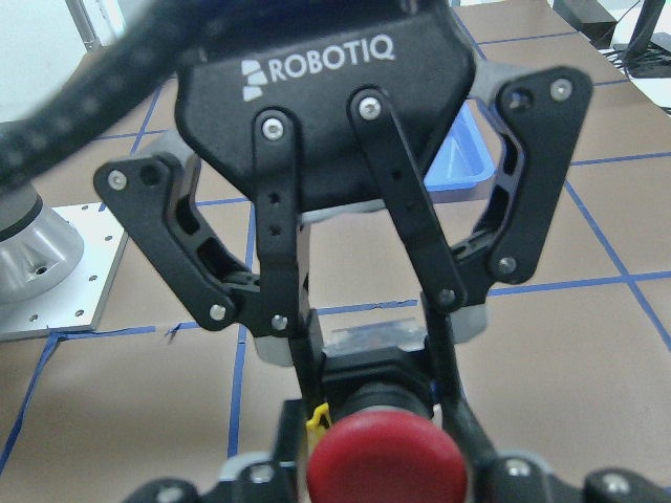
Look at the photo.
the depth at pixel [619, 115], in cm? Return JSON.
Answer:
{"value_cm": 84.6}
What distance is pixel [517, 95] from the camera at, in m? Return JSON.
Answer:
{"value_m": 0.124}
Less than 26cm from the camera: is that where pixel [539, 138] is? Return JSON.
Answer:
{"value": true}
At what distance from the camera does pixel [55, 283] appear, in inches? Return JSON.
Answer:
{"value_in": 25.8}
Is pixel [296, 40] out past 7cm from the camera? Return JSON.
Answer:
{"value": true}
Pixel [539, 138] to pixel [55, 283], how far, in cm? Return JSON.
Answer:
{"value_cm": 69.3}
